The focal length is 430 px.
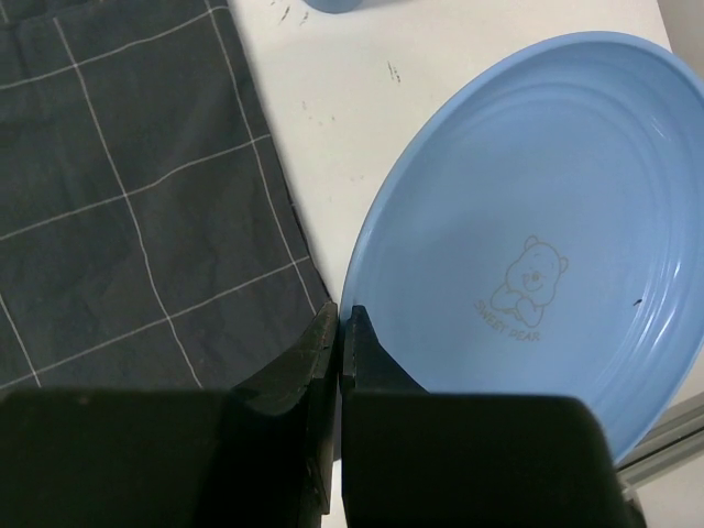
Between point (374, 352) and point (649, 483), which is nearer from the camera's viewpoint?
point (374, 352)

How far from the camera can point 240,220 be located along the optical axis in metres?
0.30

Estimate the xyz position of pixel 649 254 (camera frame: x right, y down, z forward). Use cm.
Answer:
(12.9, -0.3, 19.1)

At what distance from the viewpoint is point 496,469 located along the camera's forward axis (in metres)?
0.03

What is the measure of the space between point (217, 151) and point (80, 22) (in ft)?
0.40

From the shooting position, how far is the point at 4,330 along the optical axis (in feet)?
0.93

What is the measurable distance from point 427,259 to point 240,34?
24.1cm

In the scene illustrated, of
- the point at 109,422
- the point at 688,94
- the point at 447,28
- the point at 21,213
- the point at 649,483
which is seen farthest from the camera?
the point at 649,483

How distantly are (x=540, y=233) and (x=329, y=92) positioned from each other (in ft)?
0.67

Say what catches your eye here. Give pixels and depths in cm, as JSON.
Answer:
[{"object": "blue plate", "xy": [528, 220], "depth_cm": 16.9}]

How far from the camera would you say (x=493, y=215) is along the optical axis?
6.41 inches

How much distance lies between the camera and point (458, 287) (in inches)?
6.64

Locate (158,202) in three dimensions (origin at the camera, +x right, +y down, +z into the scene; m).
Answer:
(-0.140, -0.040, 0.296)

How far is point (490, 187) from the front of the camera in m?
0.16

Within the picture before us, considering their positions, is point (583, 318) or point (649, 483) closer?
point (583, 318)

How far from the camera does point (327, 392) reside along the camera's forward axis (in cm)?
7.9

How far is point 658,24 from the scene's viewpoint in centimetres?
35.1

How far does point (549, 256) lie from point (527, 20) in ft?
0.82
